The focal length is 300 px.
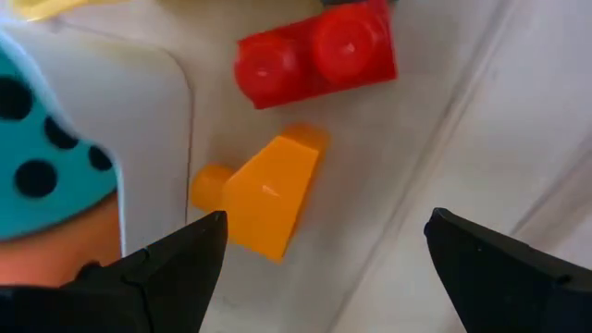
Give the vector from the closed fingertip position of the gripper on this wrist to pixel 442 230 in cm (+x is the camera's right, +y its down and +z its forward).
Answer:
(3.5, 0.0, -1.6)

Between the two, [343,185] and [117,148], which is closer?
[117,148]

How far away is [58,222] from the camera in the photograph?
0.135 m

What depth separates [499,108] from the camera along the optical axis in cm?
13.0

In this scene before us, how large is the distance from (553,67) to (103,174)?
0.695 feet

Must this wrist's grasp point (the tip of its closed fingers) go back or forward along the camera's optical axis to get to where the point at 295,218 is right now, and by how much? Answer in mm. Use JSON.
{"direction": "forward", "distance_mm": 29}

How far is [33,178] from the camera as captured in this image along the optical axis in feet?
0.399

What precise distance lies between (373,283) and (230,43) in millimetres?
155

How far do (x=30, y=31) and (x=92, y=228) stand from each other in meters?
0.090

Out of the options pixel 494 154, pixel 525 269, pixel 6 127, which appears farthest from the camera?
pixel 494 154

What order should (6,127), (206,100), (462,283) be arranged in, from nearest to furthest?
(462,283) < (6,127) < (206,100)

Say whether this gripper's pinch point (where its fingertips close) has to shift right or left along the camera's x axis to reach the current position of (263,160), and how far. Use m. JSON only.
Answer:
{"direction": "left", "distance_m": 0.026}

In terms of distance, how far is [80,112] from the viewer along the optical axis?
0.307 feet

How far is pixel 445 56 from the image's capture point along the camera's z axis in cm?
12.8

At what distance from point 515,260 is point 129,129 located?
0.131 meters

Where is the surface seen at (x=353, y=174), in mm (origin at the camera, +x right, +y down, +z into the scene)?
(29, 3, 157)

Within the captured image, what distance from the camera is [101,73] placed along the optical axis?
105mm

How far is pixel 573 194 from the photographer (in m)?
0.134

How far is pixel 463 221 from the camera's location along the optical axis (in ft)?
0.306

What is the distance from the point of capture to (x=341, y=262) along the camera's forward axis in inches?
6.99

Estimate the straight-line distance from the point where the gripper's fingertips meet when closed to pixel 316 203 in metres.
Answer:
0.059

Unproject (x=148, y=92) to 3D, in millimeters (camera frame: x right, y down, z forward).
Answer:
(-64, -33, 128)

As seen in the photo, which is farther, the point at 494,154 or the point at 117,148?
the point at 494,154

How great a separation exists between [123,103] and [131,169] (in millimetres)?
28

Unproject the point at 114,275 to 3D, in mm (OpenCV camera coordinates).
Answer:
(-38, 22, 61)

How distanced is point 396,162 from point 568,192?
0.077m

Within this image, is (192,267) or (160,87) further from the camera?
(160,87)
